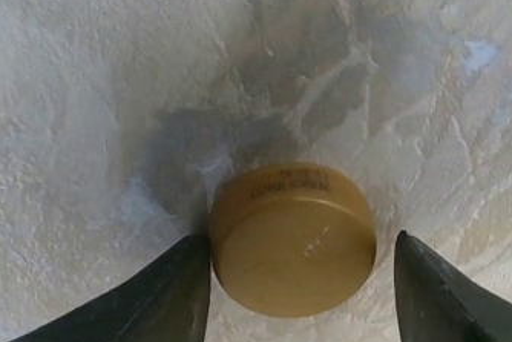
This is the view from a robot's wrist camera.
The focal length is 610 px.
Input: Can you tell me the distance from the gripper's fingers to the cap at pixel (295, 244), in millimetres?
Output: Approximately 12 millimetres.
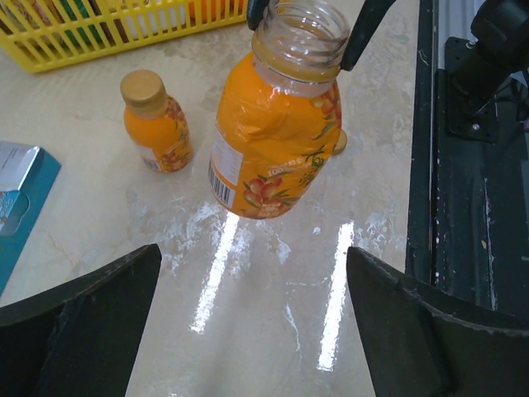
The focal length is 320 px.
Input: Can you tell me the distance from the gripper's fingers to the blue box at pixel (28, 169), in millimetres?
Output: Approximately 322 millimetres.
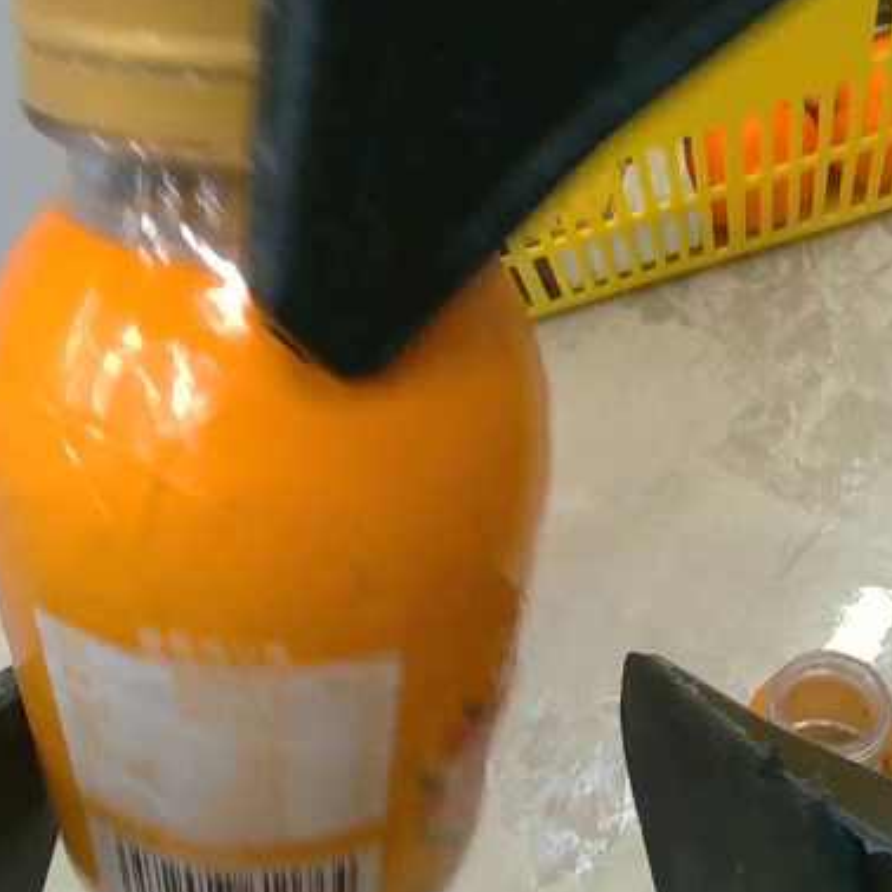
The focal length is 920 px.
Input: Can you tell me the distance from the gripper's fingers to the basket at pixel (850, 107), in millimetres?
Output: Approximately 447 millimetres.
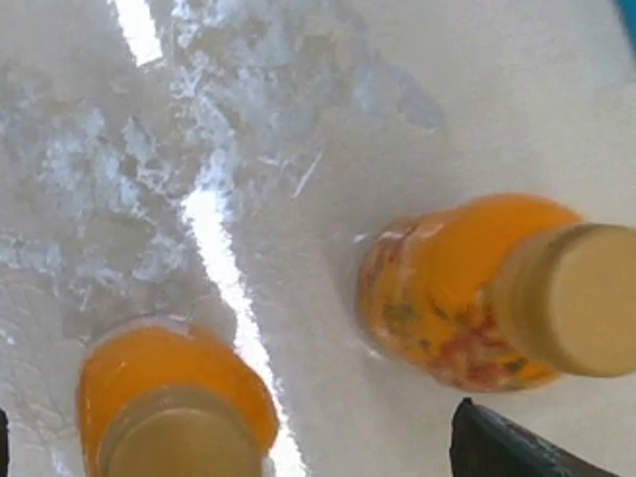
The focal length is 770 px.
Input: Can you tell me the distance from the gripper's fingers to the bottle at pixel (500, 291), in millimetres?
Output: Approximately 102 millimetres.
